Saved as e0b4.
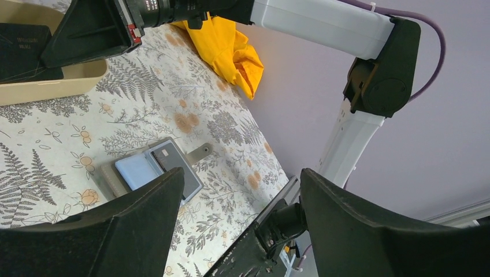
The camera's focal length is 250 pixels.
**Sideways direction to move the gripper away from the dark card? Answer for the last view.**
right

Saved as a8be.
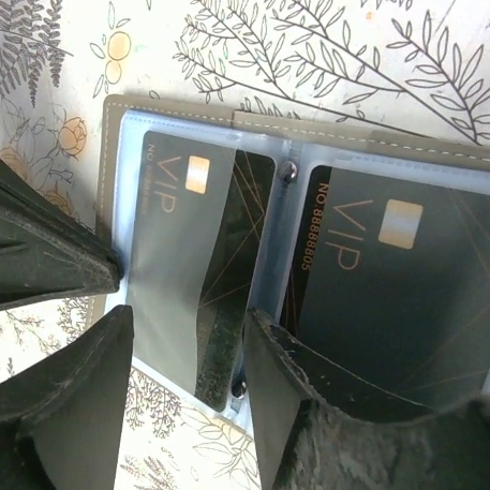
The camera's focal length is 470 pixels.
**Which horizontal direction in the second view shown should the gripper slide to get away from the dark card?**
left

